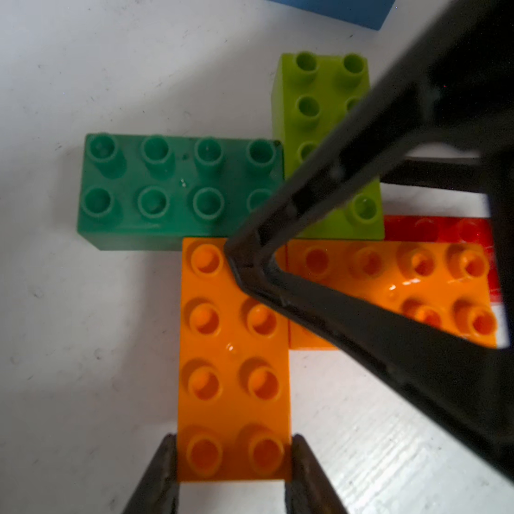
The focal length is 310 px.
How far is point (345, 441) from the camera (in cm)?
12.2
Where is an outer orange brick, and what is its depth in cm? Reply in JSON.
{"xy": [235, 346], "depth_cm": 9.0}
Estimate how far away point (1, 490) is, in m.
0.112
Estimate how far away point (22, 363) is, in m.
0.121
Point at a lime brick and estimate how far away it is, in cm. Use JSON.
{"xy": [322, 85], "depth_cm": 10.6}
